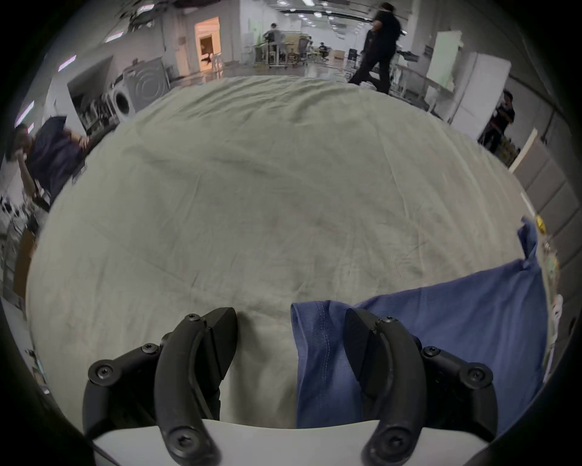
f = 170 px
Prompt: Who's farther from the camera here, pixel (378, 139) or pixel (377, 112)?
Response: Pixel (377, 112)

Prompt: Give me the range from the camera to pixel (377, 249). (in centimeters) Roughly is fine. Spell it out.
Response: Thirteen centimetres

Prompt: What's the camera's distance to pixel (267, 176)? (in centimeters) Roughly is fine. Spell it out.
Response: Seventeen centimetres

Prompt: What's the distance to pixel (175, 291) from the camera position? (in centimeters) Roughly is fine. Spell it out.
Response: Eleven centimetres

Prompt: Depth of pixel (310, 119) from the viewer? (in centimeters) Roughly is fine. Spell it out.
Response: Twenty-five centimetres

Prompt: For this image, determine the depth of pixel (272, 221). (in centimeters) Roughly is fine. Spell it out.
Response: Fourteen centimetres

